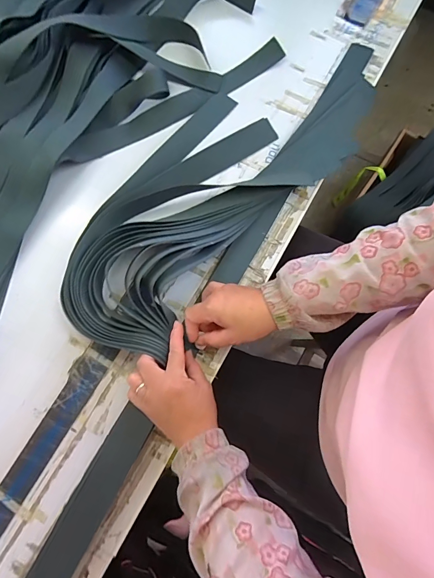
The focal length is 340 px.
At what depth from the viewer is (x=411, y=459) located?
9.51 inches

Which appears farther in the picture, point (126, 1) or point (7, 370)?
point (126, 1)

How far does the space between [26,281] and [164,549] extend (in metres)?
0.554

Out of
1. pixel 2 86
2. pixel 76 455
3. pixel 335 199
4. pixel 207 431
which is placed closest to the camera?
pixel 207 431

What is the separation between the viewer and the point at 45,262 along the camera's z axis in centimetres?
53.1

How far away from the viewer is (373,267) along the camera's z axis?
0.367 m

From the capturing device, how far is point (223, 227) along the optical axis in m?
0.501

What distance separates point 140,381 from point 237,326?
0.134 m

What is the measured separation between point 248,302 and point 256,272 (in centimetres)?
11.5

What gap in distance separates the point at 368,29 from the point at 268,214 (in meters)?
0.418

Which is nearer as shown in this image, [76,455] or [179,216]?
[76,455]

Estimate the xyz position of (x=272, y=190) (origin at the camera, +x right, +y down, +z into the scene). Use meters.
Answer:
(0.081, -0.144, 0.500)

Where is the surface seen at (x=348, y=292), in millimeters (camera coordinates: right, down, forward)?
(143, 4, 374)

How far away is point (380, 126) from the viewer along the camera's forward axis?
4.497 feet

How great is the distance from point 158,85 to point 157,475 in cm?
58.4

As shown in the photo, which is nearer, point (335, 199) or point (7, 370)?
point (7, 370)

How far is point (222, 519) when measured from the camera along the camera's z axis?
333mm

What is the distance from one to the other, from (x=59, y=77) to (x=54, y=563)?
0.683 m

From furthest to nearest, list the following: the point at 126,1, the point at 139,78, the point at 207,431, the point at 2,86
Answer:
the point at 126,1, the point at 139,78, the point at 2,86, the point at 207,431

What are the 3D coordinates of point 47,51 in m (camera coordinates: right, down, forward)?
(-0.265, -0.372, 0.538)

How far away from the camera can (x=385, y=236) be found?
368 mm

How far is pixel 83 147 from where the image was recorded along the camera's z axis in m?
0.544

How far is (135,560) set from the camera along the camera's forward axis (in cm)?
64.2
